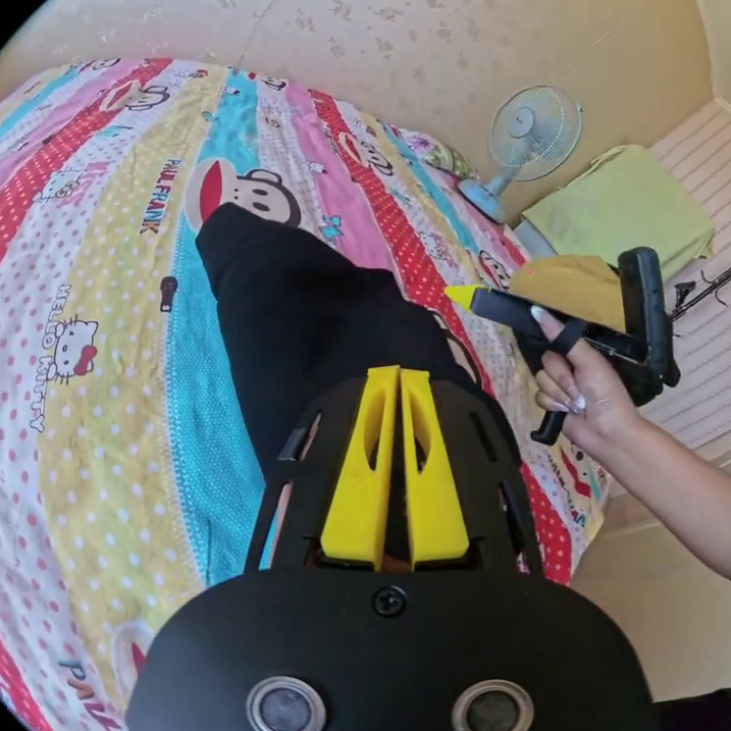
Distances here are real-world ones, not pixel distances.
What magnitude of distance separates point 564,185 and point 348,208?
213.0cm

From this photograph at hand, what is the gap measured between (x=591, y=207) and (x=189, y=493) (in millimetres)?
2472

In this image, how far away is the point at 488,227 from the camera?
1024 mm

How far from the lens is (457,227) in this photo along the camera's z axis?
826 mm

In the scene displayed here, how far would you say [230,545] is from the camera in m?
0.191

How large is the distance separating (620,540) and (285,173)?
2265 mm

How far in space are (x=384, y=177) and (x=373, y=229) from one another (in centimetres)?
34.2

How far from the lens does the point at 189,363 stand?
0.823 feet

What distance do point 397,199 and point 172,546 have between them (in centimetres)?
80.9

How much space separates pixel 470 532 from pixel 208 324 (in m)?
0.303

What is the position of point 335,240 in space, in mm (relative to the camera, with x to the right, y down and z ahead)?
(-53, -209, 458)

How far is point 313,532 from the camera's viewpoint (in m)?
0.064

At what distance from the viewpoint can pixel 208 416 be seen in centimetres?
23.8

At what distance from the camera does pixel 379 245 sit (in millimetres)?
522

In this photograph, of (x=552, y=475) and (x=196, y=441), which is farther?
(x=552, y=475)

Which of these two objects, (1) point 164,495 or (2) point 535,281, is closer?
(1) point 164,495

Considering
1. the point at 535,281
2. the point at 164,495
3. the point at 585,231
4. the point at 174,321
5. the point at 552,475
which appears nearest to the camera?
the point at 164,495

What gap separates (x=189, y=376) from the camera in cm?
24.6

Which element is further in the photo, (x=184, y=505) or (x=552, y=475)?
(x=552, y=475)

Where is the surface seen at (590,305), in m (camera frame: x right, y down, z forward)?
(0.467, -0.134, 0.479)

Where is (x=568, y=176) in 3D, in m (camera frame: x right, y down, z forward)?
(1.440, -1.432, 1.519)

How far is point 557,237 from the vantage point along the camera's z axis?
5.509ft

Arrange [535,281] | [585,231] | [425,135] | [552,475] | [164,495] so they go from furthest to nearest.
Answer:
[585,231]
[425,135]
[535,281]
[552,475]
[164,495]
